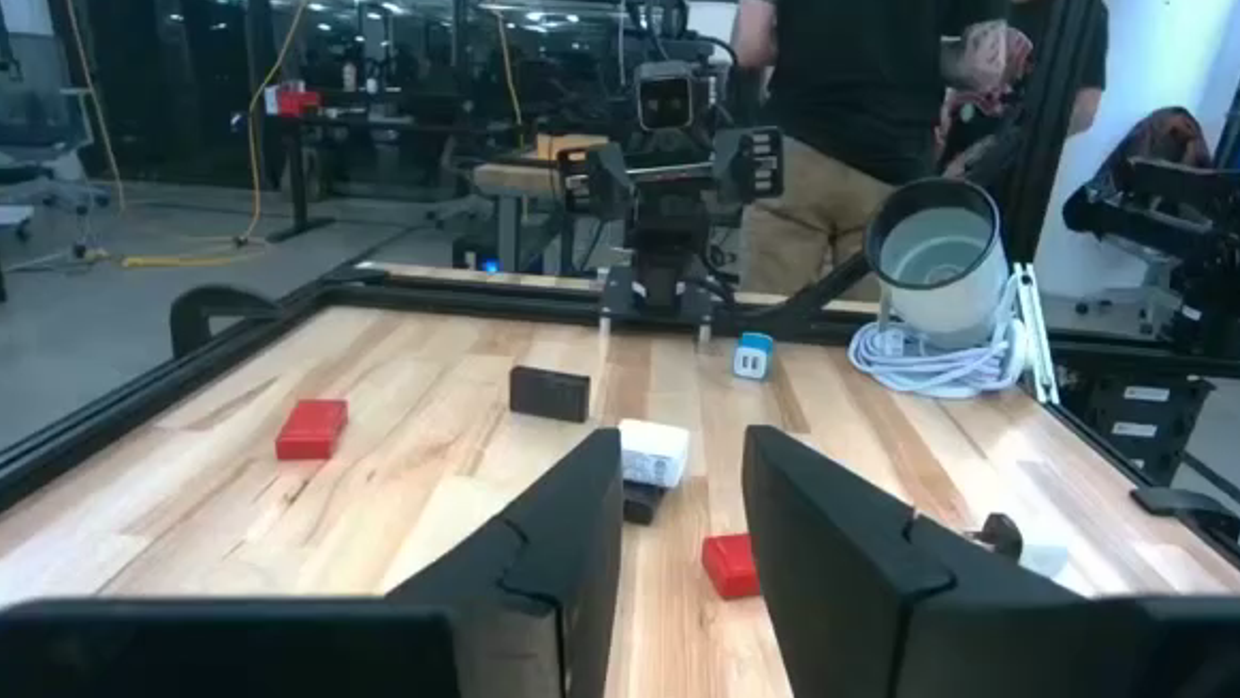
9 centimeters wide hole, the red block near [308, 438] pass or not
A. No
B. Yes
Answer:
B. Yes
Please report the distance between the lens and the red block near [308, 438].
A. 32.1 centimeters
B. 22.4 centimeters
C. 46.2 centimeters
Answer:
C. 46.2 centimeters
